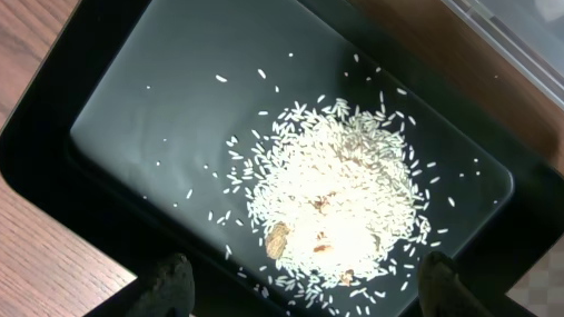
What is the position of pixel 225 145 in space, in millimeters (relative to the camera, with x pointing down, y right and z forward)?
(-9, -35, 228)

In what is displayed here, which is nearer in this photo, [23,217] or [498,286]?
[498,286]

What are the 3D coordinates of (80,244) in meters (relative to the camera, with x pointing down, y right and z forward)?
(0.059, -0.139, 0.258)

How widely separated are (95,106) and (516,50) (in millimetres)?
256

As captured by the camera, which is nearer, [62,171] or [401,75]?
[401,75]

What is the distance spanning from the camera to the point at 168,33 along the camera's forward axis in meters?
0.216

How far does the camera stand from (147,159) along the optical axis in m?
0.235

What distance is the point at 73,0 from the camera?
0.221 m

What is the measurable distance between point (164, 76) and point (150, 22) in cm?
3.2

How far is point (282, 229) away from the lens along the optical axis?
23.5 centimetres

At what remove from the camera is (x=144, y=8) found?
21.3cm

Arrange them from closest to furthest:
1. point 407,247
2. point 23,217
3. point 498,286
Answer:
point 498,286 < point 407,247 < point 23,217

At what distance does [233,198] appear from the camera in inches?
9.25

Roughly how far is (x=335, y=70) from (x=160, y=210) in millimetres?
144

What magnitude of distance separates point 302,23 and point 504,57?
0.120m

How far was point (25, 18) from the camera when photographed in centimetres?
22.6

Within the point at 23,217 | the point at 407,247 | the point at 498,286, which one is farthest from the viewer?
the point at 23,217

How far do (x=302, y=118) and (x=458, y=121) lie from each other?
0.304ft

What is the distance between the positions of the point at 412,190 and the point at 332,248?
0.206ft

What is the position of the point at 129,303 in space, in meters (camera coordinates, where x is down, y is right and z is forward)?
(0.028, -0.029, 0.072)

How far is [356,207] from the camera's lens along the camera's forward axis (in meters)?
0.225

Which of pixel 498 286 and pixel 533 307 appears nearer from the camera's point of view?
pixel 498 286

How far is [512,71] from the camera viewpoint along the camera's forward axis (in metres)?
0.205
